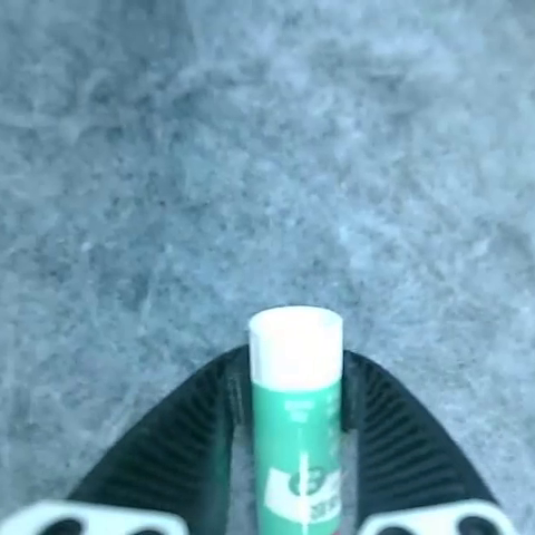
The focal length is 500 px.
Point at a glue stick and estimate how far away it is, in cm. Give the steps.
Location: (298, 422)
Endpoints: (253, 420), (340, 420)
Apparent span = 340 - 253 = 87 px
Physical span ~ 2.0 cm
Depth = focal length * physical span / apparent span = 500 * 2.0 / 87 = 11.5 cm
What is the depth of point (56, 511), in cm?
7.2
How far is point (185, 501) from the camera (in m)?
0.08
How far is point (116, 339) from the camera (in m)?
0.14
